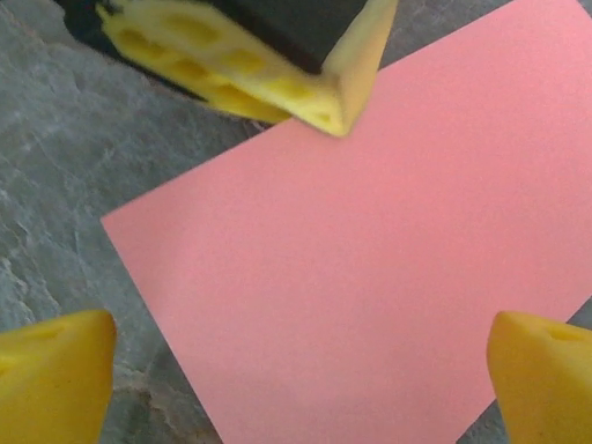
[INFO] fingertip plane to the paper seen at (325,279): 0.030 m
